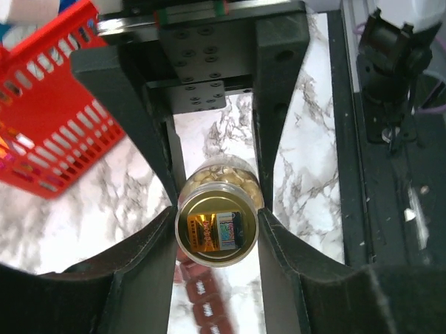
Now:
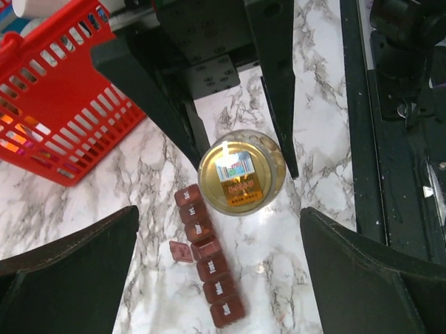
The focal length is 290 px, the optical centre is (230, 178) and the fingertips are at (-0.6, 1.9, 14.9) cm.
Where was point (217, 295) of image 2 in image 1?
[206, 317]
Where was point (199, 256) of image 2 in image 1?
[188, 277]
